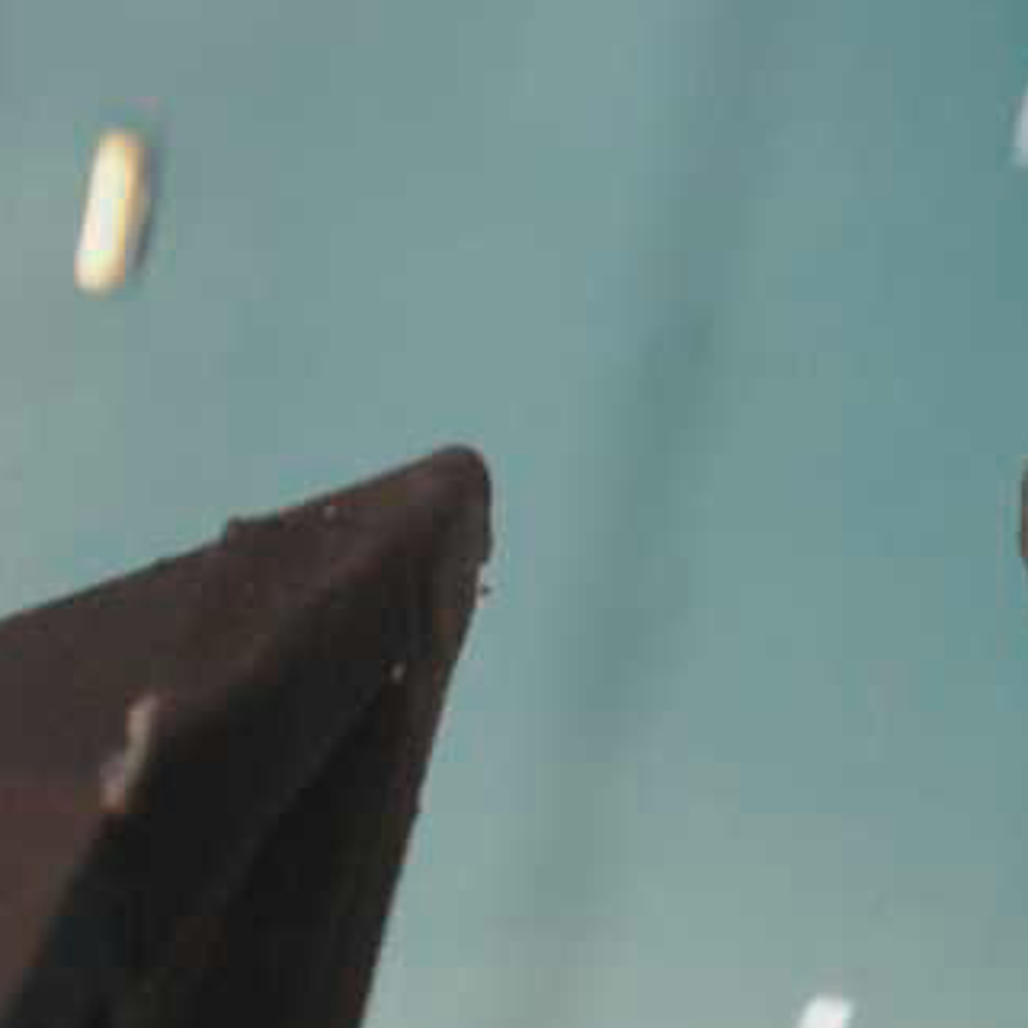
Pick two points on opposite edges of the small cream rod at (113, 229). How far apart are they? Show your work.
Real size ~ 3.3 cm
Endpoints: (104, 294), (129, 126)
Size in the image = sqrt((129 - 104)**2 + (294 - 126)**2) = 170 px
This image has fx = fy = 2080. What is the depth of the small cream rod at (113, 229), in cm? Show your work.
Depth = focal length * real size / size in the image = 2080 * 3.3 / 170 = 40.4 cm
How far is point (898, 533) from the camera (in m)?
0.443
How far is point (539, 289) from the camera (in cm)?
42.3
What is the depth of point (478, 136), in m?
0.417
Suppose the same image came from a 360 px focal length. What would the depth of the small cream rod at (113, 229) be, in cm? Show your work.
Depth = focal length * real size / size in the image = 360 * 3.3 / 170 = 7.0 cm
